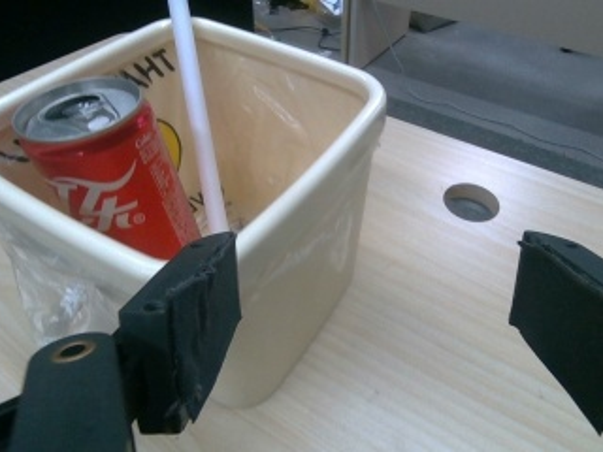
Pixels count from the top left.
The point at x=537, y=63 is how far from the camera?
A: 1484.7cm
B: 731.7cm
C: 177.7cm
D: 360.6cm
C: 177.7cm
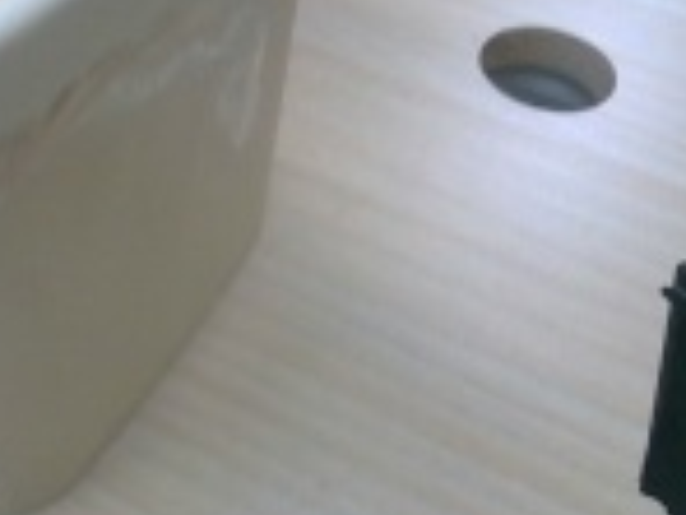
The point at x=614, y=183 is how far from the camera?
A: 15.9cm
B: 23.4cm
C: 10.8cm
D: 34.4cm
D: 34.4cm
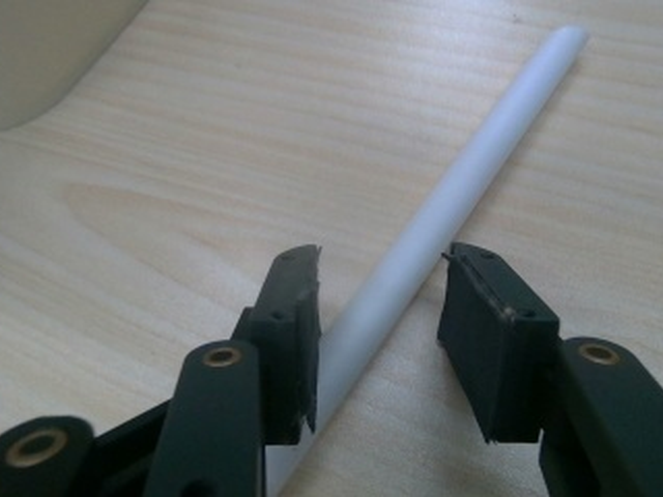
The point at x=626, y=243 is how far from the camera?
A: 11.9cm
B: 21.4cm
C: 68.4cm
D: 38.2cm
A: 11.9cm
